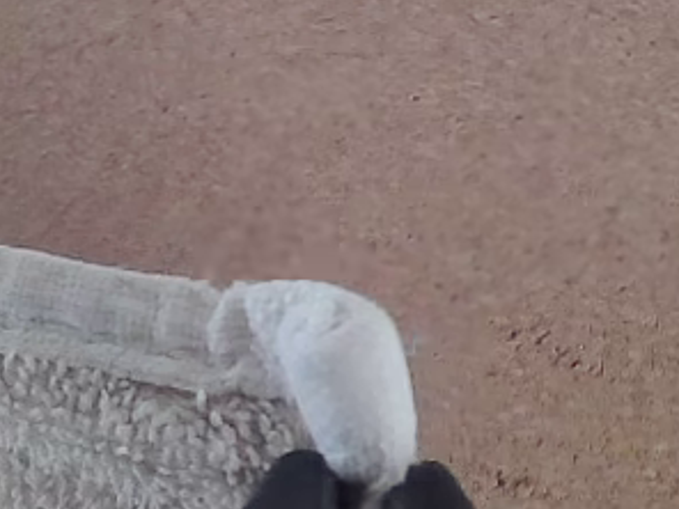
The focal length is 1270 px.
As for the surface at [381, 17] and the surface at [294, 500], the farther away is the surface at [381, 17].
The distance from the surface at [384, 129] to the surface at [294, 500] is 153 millimetres.
In camera coordinates, the surface at [482, 209] has a depth of 225 millimetres.
